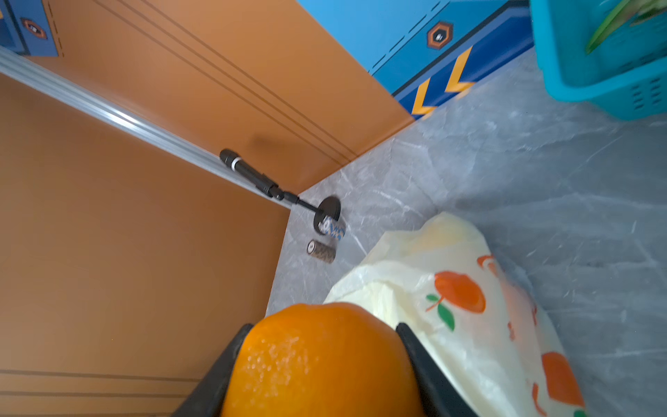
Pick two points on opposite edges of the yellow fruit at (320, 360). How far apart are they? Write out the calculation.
Physical size ≈ 4.8 cm
Endpoints: (236, 360), (409, 360)
Size in the image = 409 - 236 = 173 px
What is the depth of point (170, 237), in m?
0.730
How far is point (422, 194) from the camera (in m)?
0.458
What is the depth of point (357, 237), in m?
0.567
